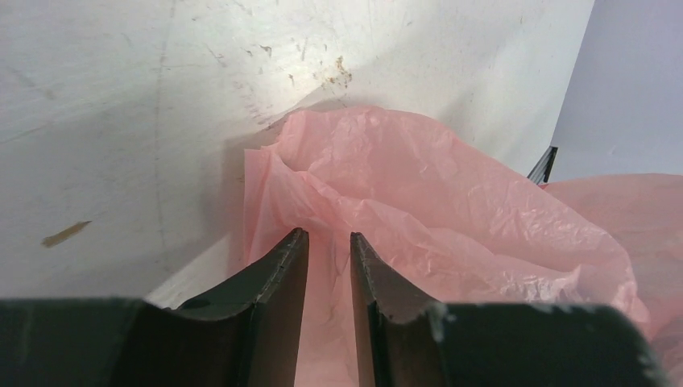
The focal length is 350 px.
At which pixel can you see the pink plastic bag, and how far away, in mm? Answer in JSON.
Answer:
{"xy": [451, 202], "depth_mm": 197}

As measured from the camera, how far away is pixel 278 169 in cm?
14.6

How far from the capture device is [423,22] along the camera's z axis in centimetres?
20.3

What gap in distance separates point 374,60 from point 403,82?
0.034 m

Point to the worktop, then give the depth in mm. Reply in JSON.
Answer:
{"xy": [122, 121], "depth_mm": 103}

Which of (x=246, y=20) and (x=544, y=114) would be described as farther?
(x=544, y=114)

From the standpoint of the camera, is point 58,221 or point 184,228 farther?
point 184,228

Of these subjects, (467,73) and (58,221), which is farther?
(467,73)

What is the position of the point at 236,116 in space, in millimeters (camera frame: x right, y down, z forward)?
(-39, -31, 132)

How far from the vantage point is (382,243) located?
172 mm

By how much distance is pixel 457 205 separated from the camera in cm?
19.7

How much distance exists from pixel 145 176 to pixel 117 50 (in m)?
0.039

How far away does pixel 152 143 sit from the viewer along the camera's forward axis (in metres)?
0.112

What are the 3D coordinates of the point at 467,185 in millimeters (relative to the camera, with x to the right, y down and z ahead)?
(73, -7, 200)

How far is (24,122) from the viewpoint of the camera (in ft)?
0.283

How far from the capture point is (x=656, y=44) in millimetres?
541

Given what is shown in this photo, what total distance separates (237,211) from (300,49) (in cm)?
7.3

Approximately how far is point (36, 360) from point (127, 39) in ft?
0.311

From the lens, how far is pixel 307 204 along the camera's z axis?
15.7 cm
